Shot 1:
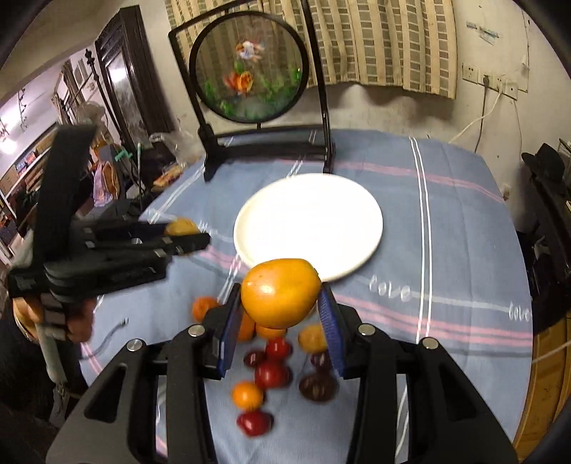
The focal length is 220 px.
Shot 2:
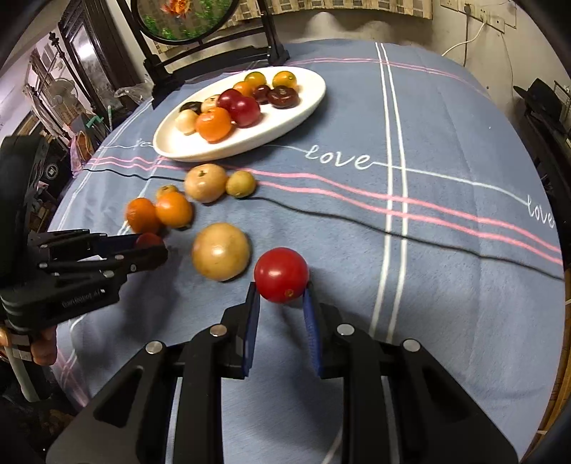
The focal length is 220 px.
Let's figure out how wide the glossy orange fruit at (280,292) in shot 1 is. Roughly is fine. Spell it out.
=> Four centimetres.
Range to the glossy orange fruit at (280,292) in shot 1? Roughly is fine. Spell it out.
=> Ten centimetres.
